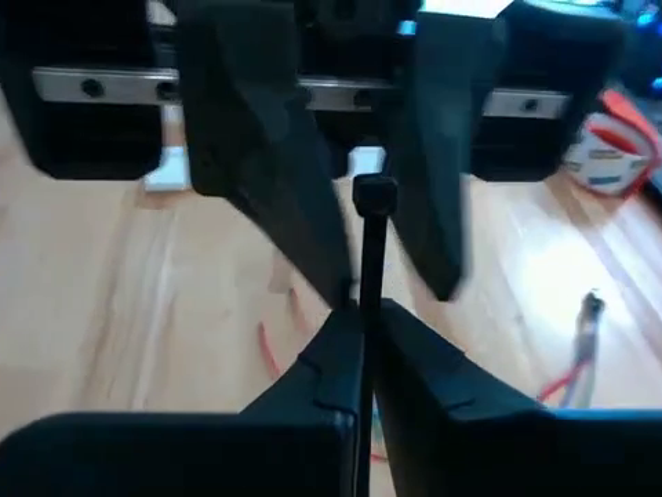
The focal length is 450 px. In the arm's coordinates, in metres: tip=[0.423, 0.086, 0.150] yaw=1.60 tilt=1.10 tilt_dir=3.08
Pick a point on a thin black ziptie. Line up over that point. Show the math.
Thin black ziptie: pixel (370, 236)
Going straight down, the gripper lands: below the image
Offset right in the image ≈ -0.008 m
Offset up in the image ≈ 0.009 m
Image right, in the arm's axes = (cos(yaw), sin(yaw)) = (cos(1.60), sin(1.60)) = (-0.029, 1.000)
Image up, in the arm's axes = (-sin(yaw), cos(yaw)) = (-1.000, -0.029)
Move = offset right · image right + offset up · image up = -0.008 · (-0.029, 1.000) + 0.009 · (-1.000, -0.029) = (-0.009, -0.008) m
Target = tip + move = (0.423, 0.086) + (-0.009, -0.008) = (0.414, 0.078) m
Distance to move = √((-0.009)² + (-0.008)²) = 0.012 m
Already lined up (within 0.02 m)? 0.012 < 0.02, so yes
